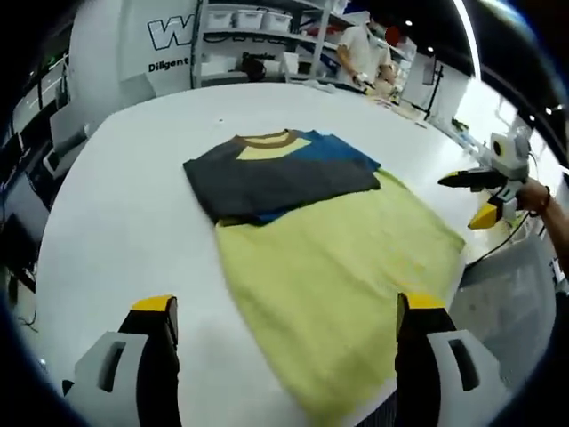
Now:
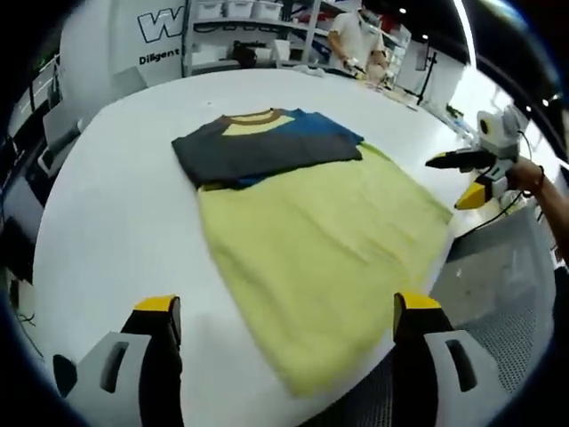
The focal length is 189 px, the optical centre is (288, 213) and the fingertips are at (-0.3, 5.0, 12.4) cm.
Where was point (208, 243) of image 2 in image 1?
[227, 280]
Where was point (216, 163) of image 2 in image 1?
[232, 193]
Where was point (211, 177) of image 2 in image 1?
[228, 210]
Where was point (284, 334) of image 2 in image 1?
[297, 360]
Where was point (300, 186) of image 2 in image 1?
[319, 220]
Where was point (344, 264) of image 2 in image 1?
[359, 298]
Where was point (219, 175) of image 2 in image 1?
[236, 209]
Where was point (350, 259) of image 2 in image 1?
[366, 292]
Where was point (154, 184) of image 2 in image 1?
[165, 212]
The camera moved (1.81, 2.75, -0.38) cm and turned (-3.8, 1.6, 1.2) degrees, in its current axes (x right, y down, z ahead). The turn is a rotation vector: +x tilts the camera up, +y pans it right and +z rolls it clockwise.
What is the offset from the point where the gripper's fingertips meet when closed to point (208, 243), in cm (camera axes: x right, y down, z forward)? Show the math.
Match in image 1: (227, 280)
Lens distortion: too large to triangulate
Estimated depth ≈ 17.3 cm
Right of the camera ≈ -7.9 cm
Down from the camera ≈ 3.0 cm
From the fingertips = (right, down, depth) − fingertips = (-7.9, 3.0, 17.3) − (-0.3, 5.0, 12.4) = (-7.6, -2.0, 4.9) cm
If I closed now, would that point be between the fingertips? no
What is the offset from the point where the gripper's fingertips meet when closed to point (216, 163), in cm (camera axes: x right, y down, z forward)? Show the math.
Match in image 1: (232, 193)
Lens distortion: too large to triangulate
Estimated depth ≈ 23.8 cm
Right of the camera ≈ -9.8 cm
Down from the camera ≈ -6.8 cm
From the fingertips = (right, down, depth) − fingertips = (-9.8, -6.8, 23.8) − (-0.3, 5.0, 12.4) = (-9.5, -11.8, 11.4) cm
If I closed now, would that point be between the fingertips? no
